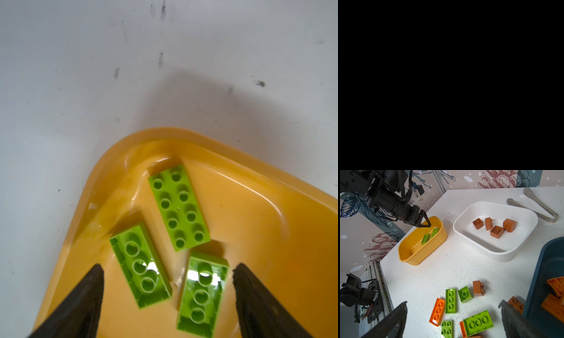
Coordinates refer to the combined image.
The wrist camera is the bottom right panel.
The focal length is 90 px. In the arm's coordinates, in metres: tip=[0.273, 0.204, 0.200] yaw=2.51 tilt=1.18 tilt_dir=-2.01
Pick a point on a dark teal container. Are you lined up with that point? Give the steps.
Dark teal container: at (553, 259)
Where the gripper would land if lowered straight down: (484, 320)
Offset right in the picture: about 0.186 m
Offset up in the picture: about 0.106 m
Picture right, in the arm's axes = (cos(yaw), sin(yaw)) = (cos(2.51), sin(2.51)) = (-0.807, 0.590)
Picture up, in the arm's axes = (-sin(yaw), cos(yaw)) = (-0.590, -0.807)
Move = offset right * picture right + offset up * picture up = 0.186 * (-0.807, 0.590) + 0.106 * (-0.590, -0.807) = (-0.213, 0.024) m
Target = tip + move = (0.273, 0.204) + (-0.213, 0.024) = (0.060, 0.228) m
Length of the move = sqrt((-0.213)^2 + 0.024^2) = 0.214 m
Lined up (within 0.02 m)? 0.214 >= 0.02, so no
